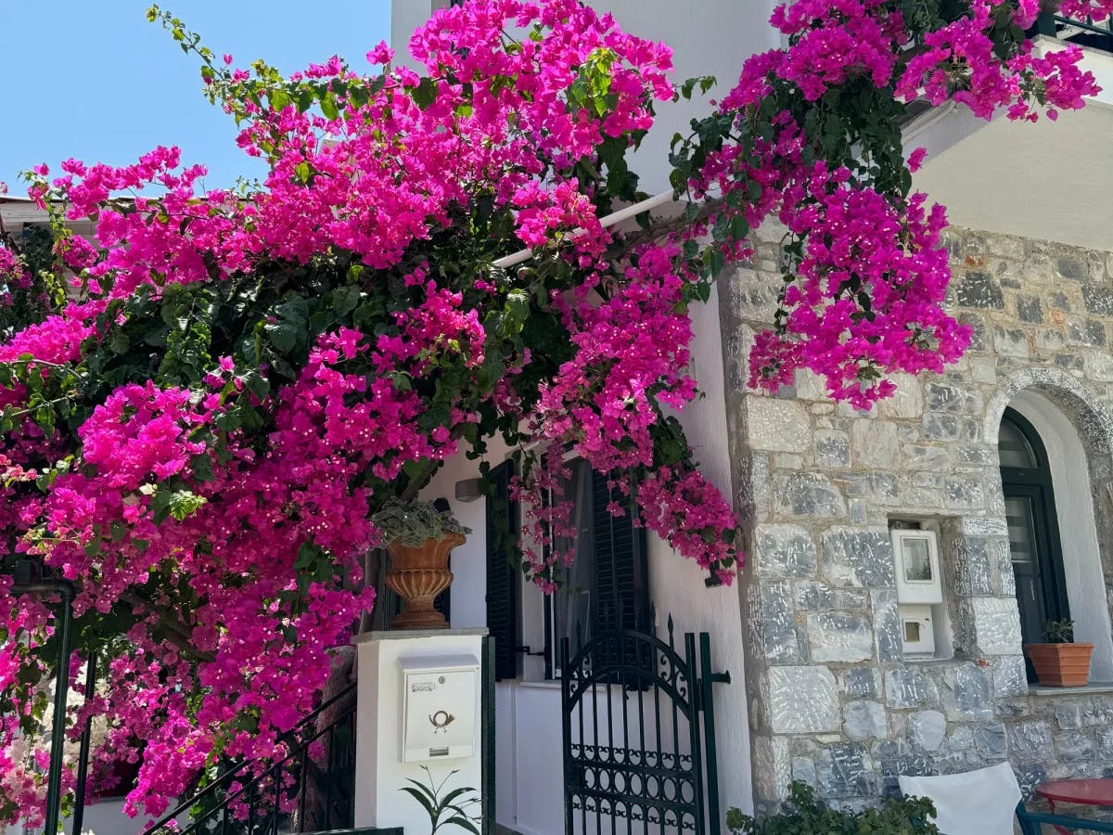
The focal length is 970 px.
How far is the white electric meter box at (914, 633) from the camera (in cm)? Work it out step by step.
Opposite edges: (914, 605), (919, 656)
Real span ≈ 24.7 cm
Span in the image = √((919 - 914)² + (656 - 605)²) = 51 px
Distance from the camera = focal length × real span / span in the image = 970 × 24.7 / 51 = 469.8 cm
